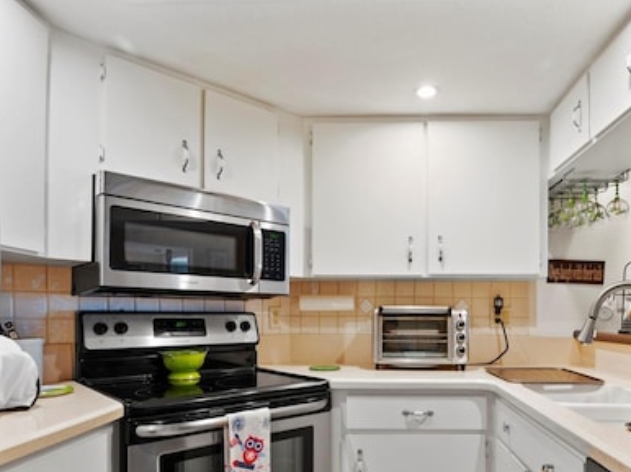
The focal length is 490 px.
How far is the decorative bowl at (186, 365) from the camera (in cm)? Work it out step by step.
Edge pixels: (160, 353), (207, 353)
Physical span ≈ 19.2 cm
Span in the image = 207 - 160 = 47 px
Depth = focal length · physical span / span in the image = 490 · 19.2 / 47 = 200.2 cm
